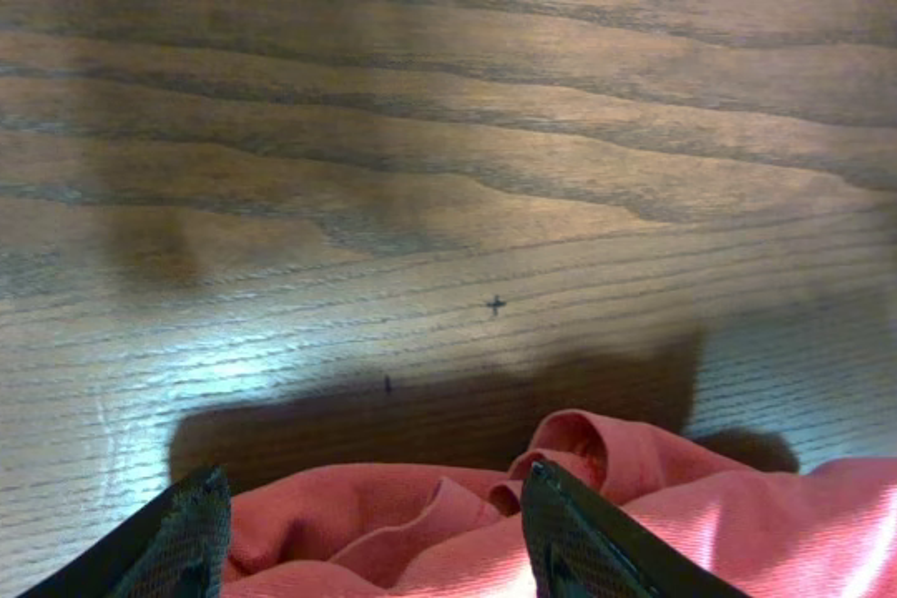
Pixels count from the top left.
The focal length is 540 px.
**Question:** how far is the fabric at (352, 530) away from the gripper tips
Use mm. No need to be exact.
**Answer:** 49

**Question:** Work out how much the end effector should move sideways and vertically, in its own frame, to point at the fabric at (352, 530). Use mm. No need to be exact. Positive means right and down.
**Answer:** (-5, 41)

